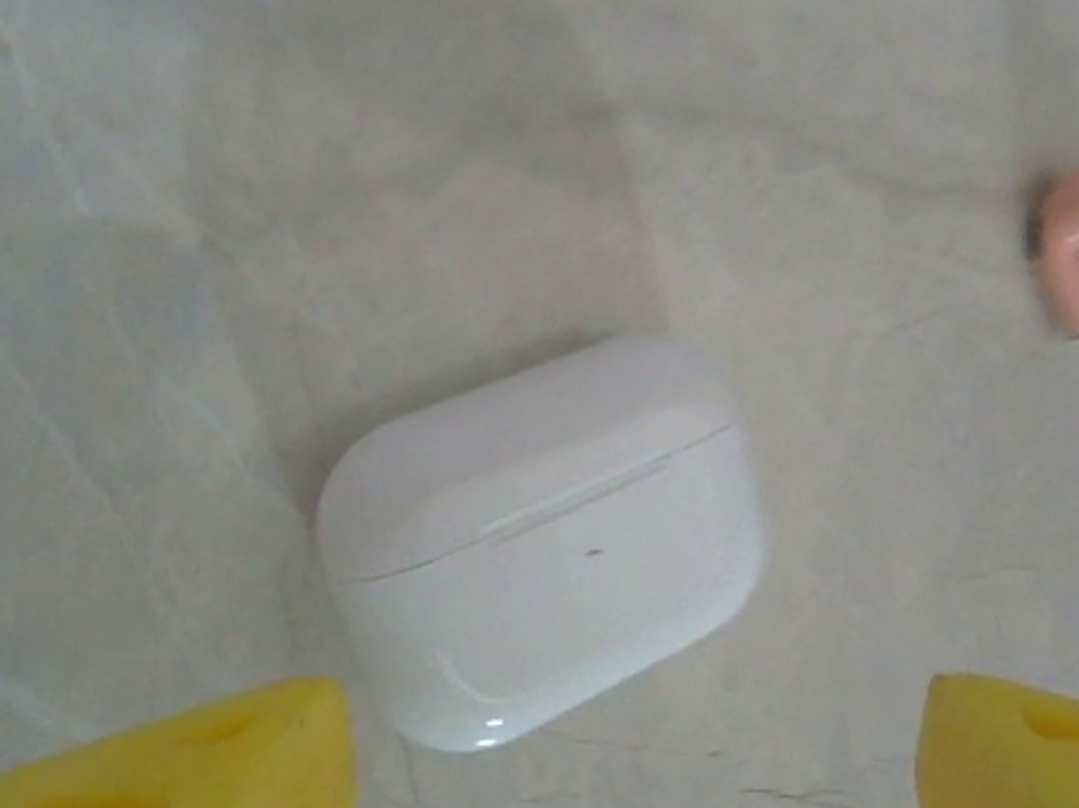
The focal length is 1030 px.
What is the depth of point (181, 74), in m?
0.12
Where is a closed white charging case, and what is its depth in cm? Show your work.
Pixel: (543, 538)
Opposite edges: (346, 621), (750, 466)
Apparent size = √((750 - 346)² + (621 - 466)²) = 433 px
Physical size ≈ 5.7 cm
Distance from the camera = focal length · physical size / apparent size = 1030 · 5.7 / 433 = 13.6 cm
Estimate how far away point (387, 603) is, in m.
0.12
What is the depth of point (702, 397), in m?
0.14
